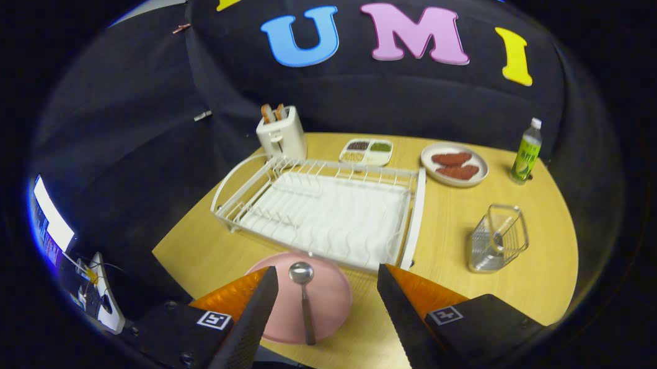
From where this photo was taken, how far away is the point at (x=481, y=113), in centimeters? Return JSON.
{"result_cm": 53.8}
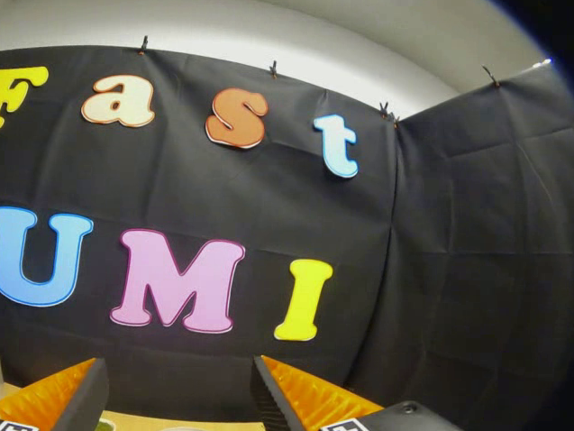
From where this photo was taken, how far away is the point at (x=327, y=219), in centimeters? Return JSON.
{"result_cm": 95.1}
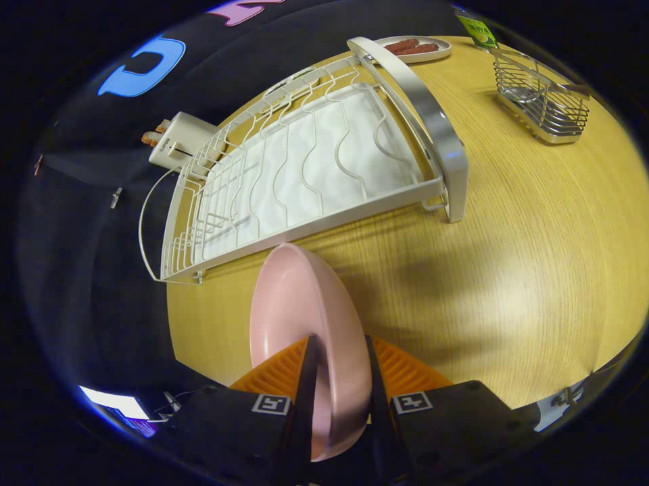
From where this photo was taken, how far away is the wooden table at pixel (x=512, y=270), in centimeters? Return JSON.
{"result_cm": 11.3}
